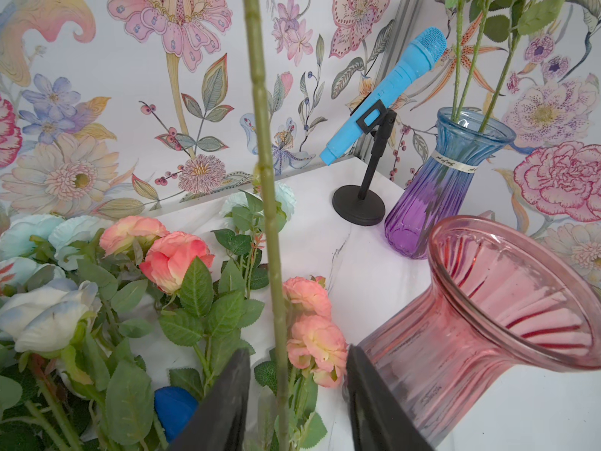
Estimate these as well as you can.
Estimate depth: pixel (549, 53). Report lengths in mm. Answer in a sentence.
Pixel (549, 53) appears at a camera distance of 419 mm.
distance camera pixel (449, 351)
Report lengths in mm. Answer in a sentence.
Pixel (449, 351) lies at roughly 163 mm from the camera.
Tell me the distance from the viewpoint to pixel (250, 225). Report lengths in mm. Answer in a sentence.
From where the picture was taken, pixel (250, 225) is about 383 mm away.
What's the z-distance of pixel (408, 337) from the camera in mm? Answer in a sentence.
The distance between the camera and pixel (408, 337) comes out to 192 mm.
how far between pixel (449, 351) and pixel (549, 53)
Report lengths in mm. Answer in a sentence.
Going straight from pixel (449, 351) to pixel (549, 53) covers 537 mm.
